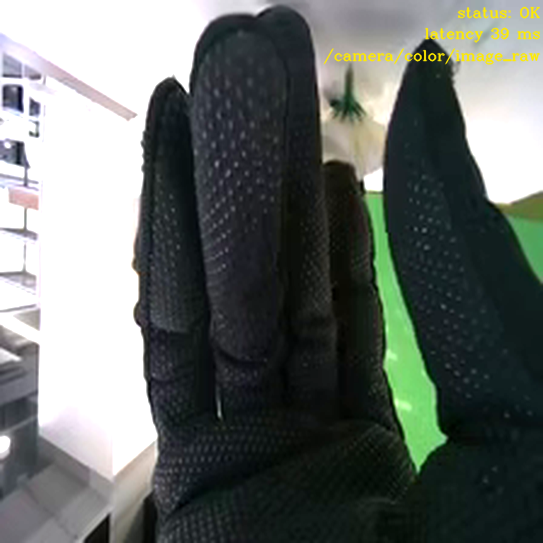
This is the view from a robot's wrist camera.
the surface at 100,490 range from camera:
2.80 metres
